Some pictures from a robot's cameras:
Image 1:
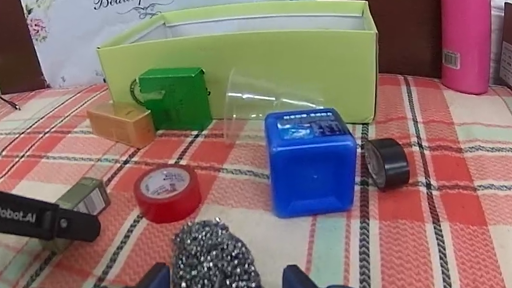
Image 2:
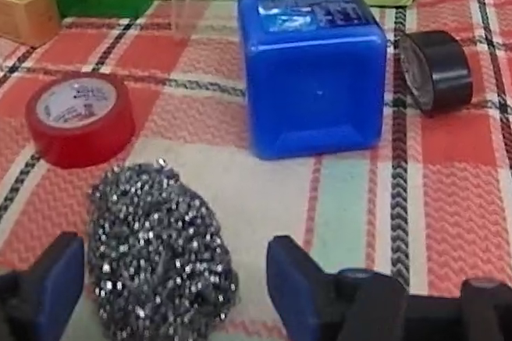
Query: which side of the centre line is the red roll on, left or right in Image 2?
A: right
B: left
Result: B
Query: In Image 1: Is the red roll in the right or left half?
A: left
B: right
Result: A
